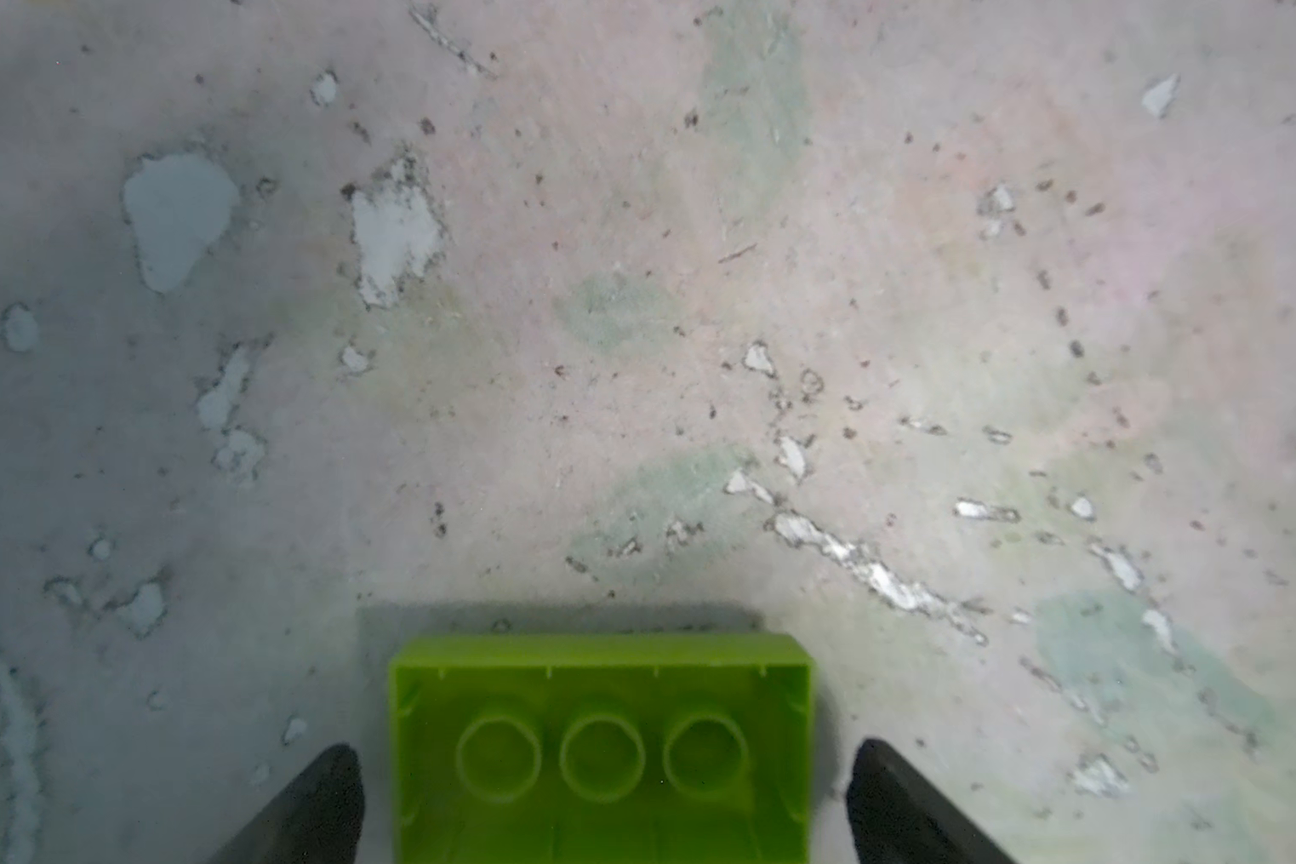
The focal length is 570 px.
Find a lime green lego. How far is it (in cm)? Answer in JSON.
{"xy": [602, 763], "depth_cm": 9.0}
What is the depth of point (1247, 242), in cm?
9.7
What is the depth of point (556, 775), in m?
0.092
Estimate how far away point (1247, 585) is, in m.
0.101
